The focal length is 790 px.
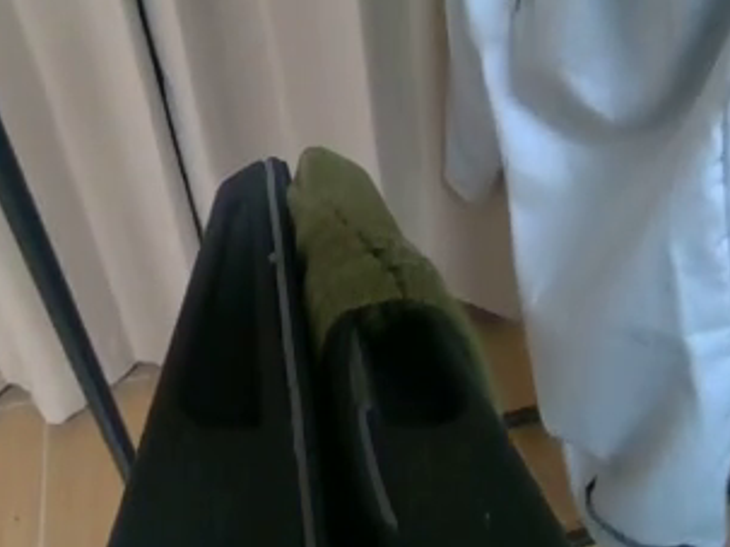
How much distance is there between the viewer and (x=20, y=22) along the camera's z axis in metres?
0.659

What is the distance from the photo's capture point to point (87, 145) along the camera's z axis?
76.0cm

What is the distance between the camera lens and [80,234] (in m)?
0.846

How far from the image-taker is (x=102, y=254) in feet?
2.859

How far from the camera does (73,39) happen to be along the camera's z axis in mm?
676
